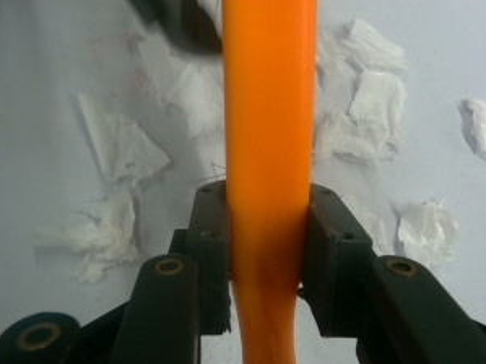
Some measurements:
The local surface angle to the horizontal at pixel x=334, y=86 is 4 degrees.
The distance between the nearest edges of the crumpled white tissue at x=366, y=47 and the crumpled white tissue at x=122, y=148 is 6 inches.
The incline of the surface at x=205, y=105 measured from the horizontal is 1 degree.
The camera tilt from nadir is 22 degrees.
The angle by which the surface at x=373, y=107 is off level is 1 degree.
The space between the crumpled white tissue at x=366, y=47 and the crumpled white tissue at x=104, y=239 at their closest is 7 inches.
